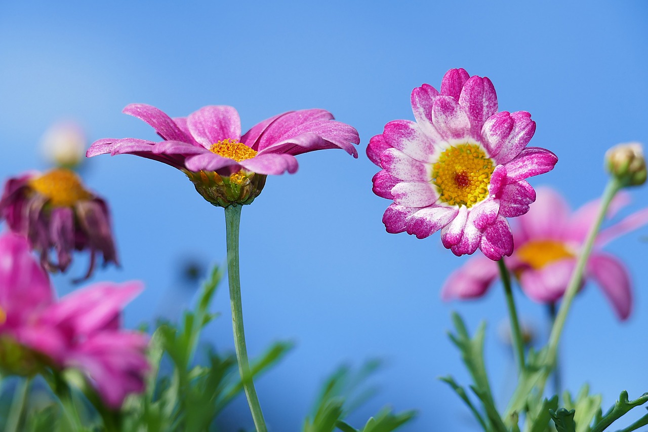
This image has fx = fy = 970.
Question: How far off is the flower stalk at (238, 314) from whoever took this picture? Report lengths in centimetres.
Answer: Looks like 18 cm.

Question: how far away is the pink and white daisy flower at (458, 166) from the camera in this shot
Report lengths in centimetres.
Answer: The pink and white daisy flower at (458, 166) sits about 21 cm away.

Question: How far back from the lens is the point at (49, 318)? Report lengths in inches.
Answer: Depth: 6 in.

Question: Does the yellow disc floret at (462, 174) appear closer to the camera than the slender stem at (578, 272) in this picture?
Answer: Yes.

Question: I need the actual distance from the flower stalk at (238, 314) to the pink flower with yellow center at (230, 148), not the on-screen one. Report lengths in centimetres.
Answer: About 5 cm.

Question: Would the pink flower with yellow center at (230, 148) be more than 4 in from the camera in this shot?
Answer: Yes.

